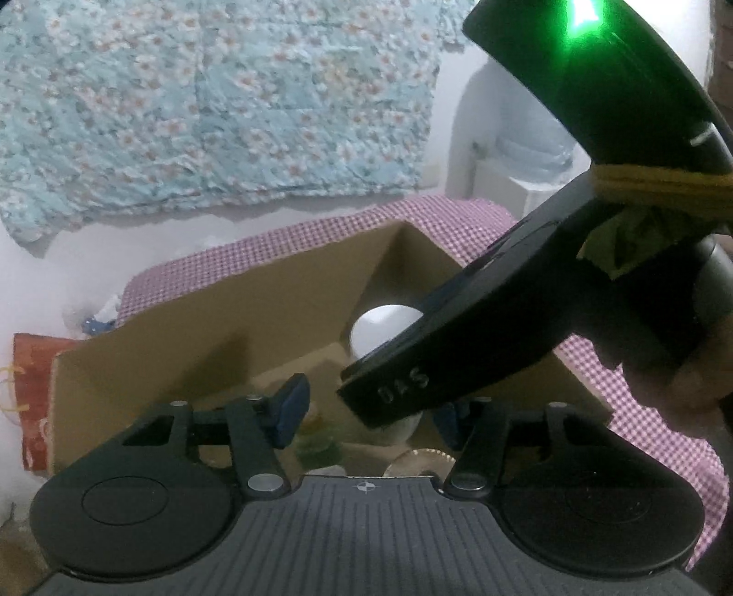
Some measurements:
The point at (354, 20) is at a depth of 62 cm.
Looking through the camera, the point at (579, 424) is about 8 cm away.
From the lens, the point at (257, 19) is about 54 cm away.
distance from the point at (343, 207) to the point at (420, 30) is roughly 56 cm
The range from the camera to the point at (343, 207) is 97 cm.
